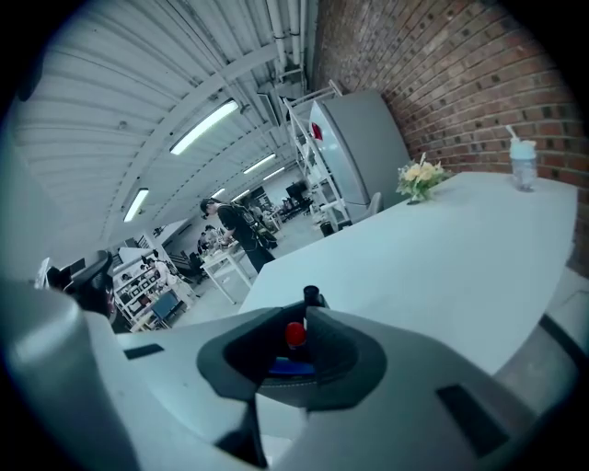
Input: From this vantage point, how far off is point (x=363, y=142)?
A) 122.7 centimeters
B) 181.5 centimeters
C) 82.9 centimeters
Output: C)
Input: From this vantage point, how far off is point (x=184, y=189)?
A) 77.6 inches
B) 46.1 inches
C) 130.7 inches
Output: C)
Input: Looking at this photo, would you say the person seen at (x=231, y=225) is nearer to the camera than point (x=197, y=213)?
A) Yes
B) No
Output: A)
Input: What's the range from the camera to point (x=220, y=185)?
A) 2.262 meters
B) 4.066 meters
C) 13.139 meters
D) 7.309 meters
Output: B)
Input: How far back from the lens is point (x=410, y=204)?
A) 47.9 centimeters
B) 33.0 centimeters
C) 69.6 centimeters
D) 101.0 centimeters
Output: A)
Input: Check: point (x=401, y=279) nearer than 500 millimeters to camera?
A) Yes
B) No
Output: A)
